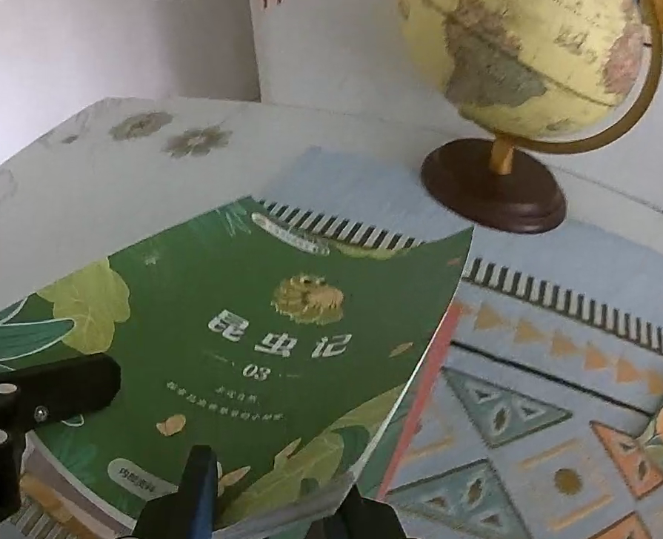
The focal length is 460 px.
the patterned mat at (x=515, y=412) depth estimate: 23.5cm
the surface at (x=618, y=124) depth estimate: 28.4cm
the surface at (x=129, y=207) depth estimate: 38.9cm
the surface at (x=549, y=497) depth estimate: 19.7cm
